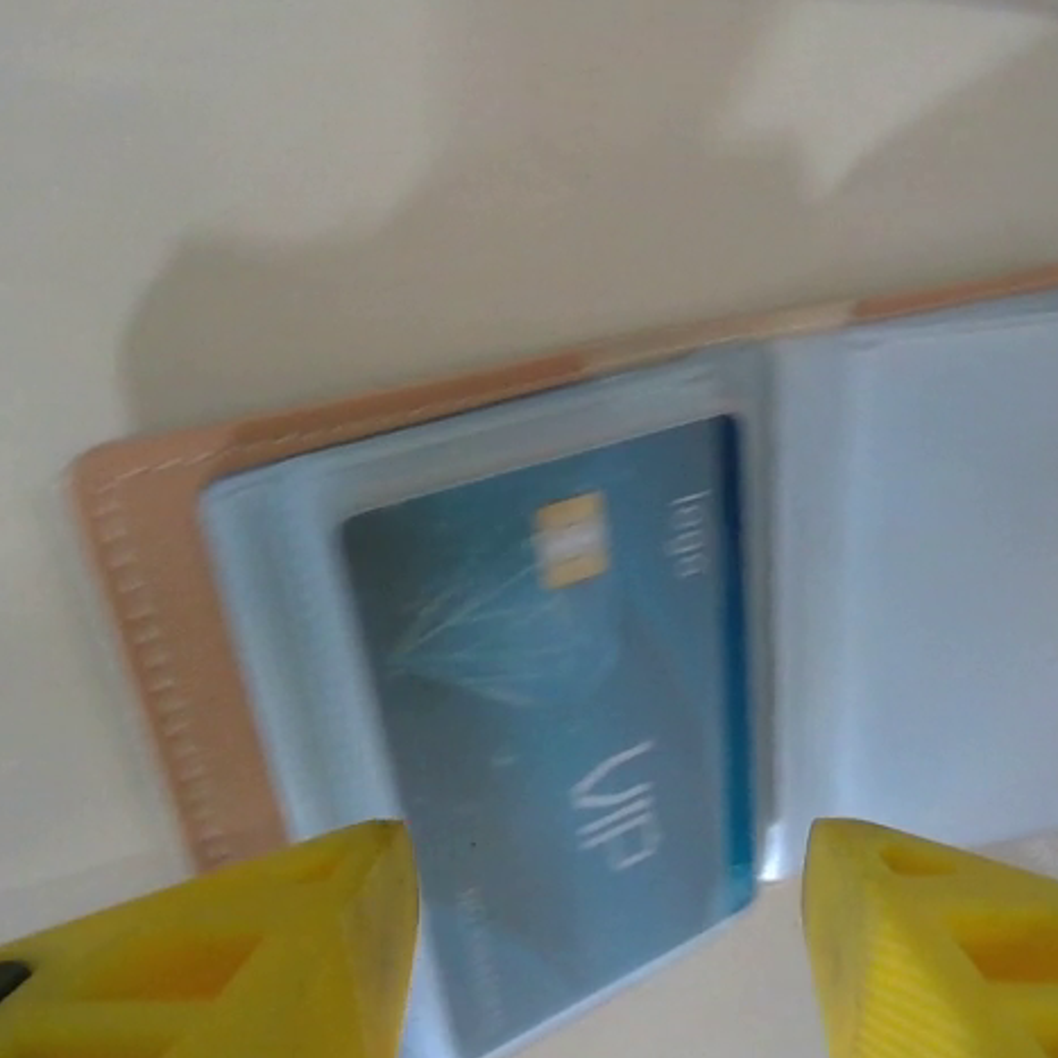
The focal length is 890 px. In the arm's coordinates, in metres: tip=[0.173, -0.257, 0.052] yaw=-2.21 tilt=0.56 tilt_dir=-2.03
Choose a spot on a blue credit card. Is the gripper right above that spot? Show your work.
Blue credit card: pixel (551, 717)
Going straight down, the gripper lands at: (506, 751)
Offset right in the picture ≈ 0.006 m
Offset up in the picture ≈ 0.003 m
Picture right, in the arm's axes = (cos(yaw), sin(yaw)) = (cos(-2.21), sin(-2.21)) = (-0.597, -0.803)
Picture up, in the arm's axes = (-sin(yaw), cos(yaw)) = (0.803, -0.597)
Move = offset right × picture right + offset up × picture up = 0.006 × (-0.597, -0.803) + 0.003 × (0.803, -0.597) = (-0.001, -0.007) m
Target = tip + move = (0.173, -0.257) + (-0.001, -0.007) = (0.172, -0.264) m
Length of the move = √((-0.001)² + (-0.007)²) = 0.007 m
Lined up (within 0.02 m)? 0.007 < 0.02, so yes
